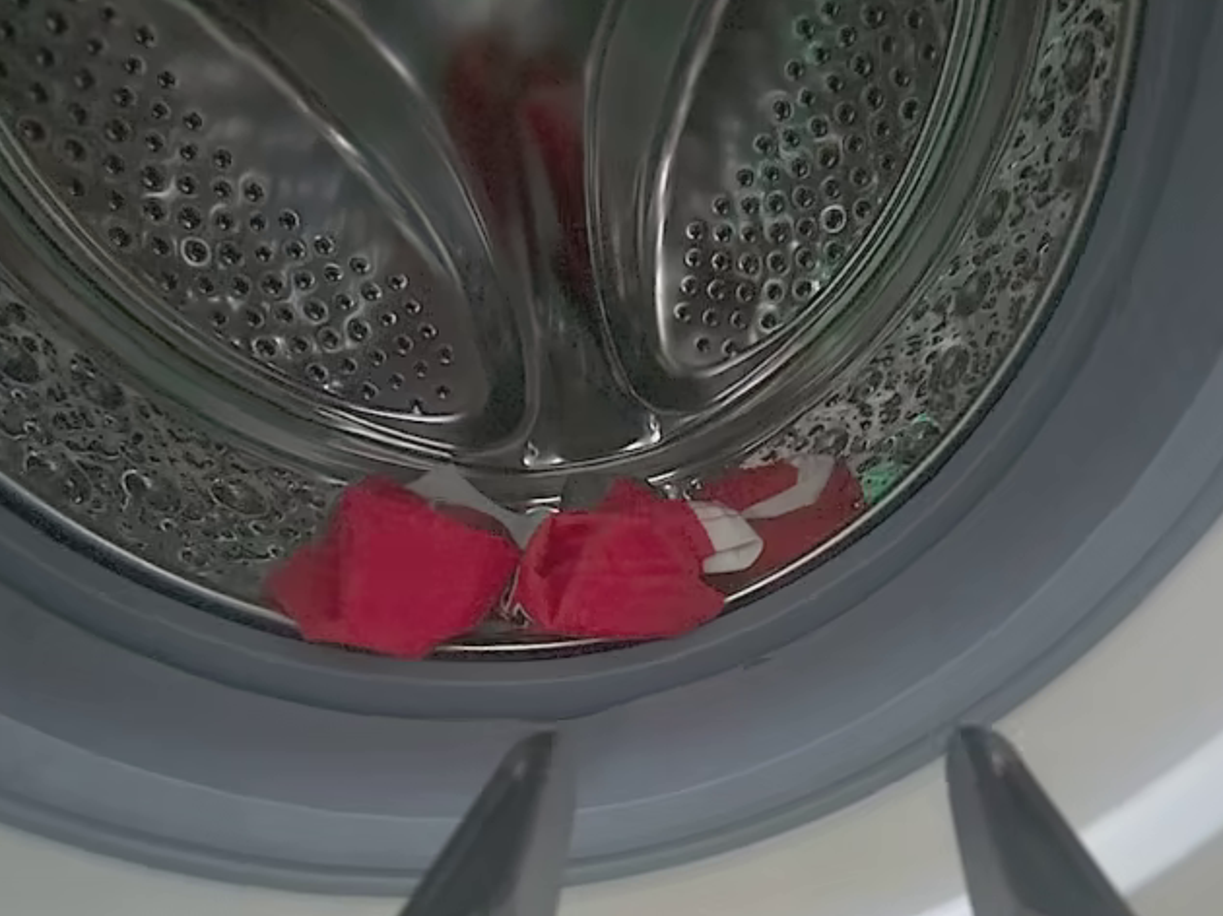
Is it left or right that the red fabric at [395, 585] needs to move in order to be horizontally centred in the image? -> Right.
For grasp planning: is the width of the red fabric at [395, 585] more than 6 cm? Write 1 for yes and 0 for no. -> 0
